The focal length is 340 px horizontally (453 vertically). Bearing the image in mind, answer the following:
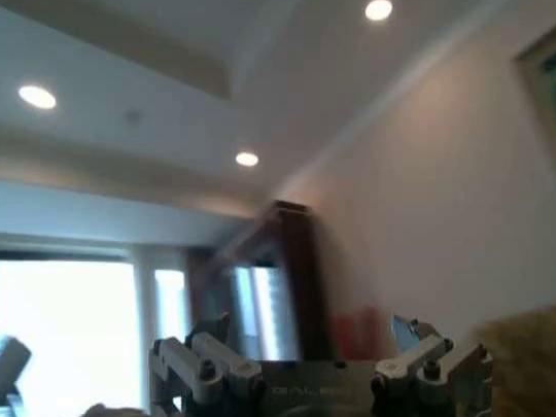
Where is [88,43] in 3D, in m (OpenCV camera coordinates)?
(-1.070, -0.696, 1.919)

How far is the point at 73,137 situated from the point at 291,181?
1950 mm

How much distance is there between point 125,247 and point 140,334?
725 mm

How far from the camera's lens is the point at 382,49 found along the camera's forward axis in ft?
7.954

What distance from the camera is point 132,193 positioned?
9.621ft

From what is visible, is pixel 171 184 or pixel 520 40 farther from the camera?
pixel 171 184

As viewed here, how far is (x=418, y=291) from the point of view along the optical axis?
2302mm

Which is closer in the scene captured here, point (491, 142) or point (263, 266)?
point (491, 142)

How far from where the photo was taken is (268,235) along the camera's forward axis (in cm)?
304.3

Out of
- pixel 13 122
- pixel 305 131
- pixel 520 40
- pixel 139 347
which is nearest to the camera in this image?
pixel 520 40

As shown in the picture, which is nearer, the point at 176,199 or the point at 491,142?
the point at 491,142

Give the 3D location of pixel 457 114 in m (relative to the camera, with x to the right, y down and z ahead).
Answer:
(1.209, -0.473, 2.202)

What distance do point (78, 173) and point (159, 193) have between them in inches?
25.23

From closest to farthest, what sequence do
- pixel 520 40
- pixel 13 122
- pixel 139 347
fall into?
pixel 520 40
pixel 13 122
pixel 139 347

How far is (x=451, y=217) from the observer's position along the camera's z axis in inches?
85.46

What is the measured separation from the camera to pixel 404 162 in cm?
249.0

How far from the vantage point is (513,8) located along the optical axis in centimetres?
198.2

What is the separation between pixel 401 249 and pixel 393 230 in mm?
128

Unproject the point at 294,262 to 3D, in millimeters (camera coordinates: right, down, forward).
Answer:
(144, 339, 2828)

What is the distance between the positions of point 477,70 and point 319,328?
5.954 ft

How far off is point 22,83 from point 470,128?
2788 millimetres

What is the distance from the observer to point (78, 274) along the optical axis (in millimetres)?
3387

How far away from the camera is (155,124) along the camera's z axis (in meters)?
2.575
